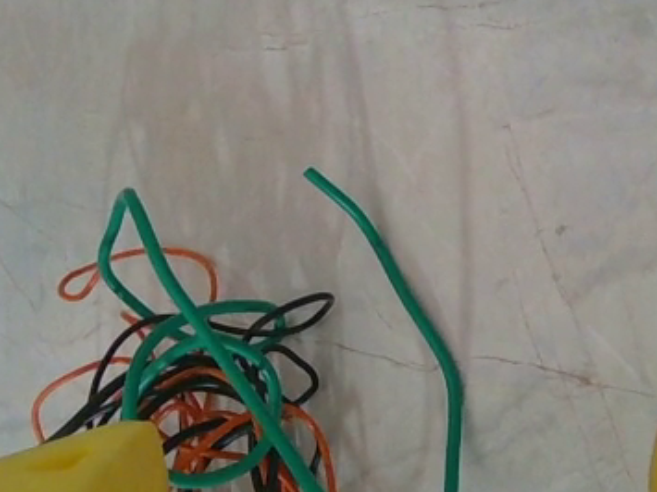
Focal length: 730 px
Give me the depth of pixel 356,437.
[A] 18.4 cm [B] 38.5 cm
[A] 18.4 cm
What's the distance to pixel 478,391 from the camera position?
[A] 16.3 cm [B] 8.3 cm [C] 11.6 cm
[A] 16.3 cm
camera to pixel 650,119 longer than camera to pixel 110,467?
[A] No [B] Yes
[B] Yes
What's the distance to pixel 450,171 from the camera position?
[A] 17.1 cm [B] 5.9 cm [C] 10.0 cm
[A] 17.1 cm
What's the depth of pixel 269,187 in this frame?
[A] 10.6 cm [B] 5.3 cm [C] 20.8 cm
[C] 20.8 cm
